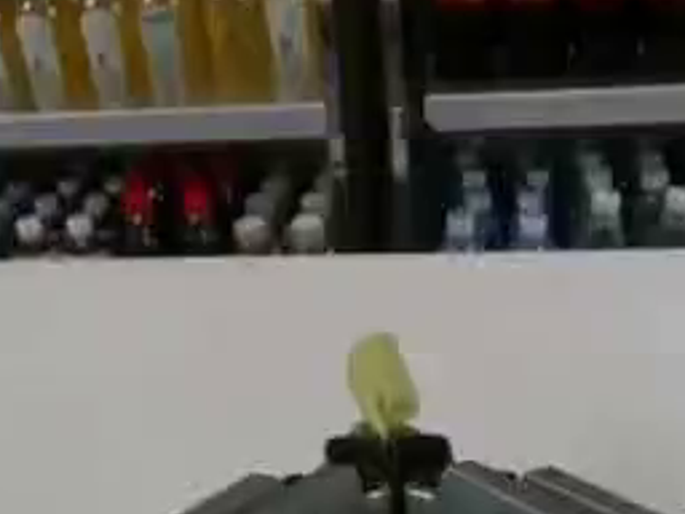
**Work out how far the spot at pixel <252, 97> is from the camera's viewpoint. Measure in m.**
1.010

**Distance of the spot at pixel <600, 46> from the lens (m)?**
0.937

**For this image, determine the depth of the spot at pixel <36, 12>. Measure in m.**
1.007

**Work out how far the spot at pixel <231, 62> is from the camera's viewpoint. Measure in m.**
1.001

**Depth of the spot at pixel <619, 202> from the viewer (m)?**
0.987

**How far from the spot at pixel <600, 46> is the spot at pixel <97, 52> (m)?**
0.557

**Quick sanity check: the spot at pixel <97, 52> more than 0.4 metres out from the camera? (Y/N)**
Y

